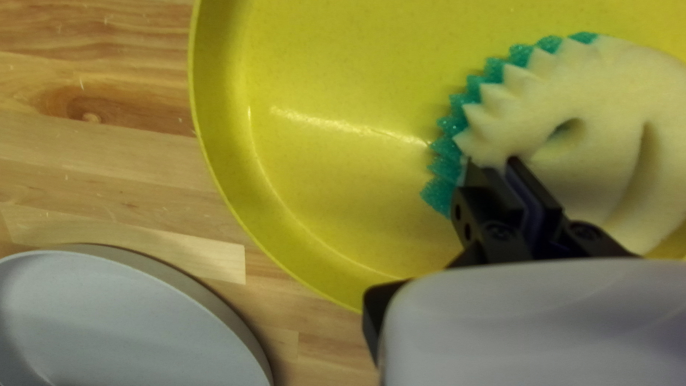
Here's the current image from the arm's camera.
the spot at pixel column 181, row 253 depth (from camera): 0.258 m
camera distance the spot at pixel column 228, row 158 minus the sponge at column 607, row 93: 0.058 m
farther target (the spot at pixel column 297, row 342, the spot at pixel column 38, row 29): the spot at pixel column 297, row 342
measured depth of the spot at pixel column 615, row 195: 0.161 m
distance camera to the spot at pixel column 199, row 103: 0.179 m
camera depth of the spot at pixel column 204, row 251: 0.255 m
